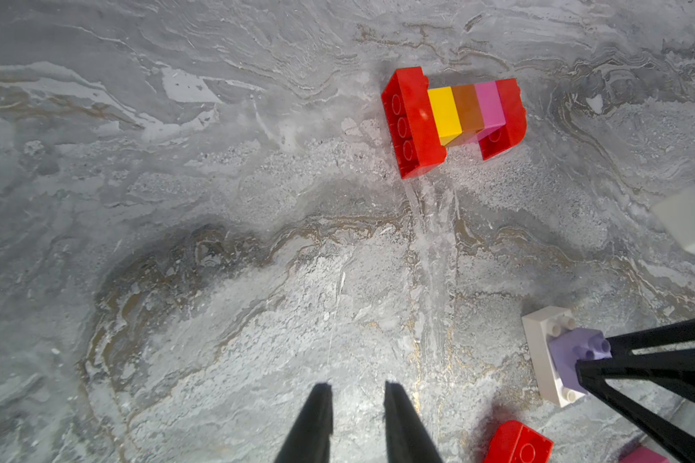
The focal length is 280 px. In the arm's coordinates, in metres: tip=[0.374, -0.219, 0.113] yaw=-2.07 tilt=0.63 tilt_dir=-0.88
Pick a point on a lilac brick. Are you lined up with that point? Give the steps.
Lilac brick: at (575, 355)
Spot straight below the gripper: (320, 337)
Offset right in the image ≈ 0.179 m
Offset up in the image ≈ -0.015 m
Image right, in the arm's axes = (cos(yaw), sin(yaw)) = (cos(-2.07), sin(-2.07)) = (-0.479, -0.878)
Image up, in the arm's axes = (-sin(yaw), cos(yaw)) = (0.878, -0.479)
Move = offset right × image right + offset up × image up = 0.179 × (-0.479, -0.878) + (-0.015) × (0.878, -0.479) = (-0.099, -0.150) m
Goal = tip + move = (0.374, -0.219) + (-0.099, -0.150) = (0.275, -0.369) m
Distance to move = √((-0.099)² + (-0.150)²) = 0.180 m
Lined up (within 0.02 m)? 0.180 ≥ 0.02, so no
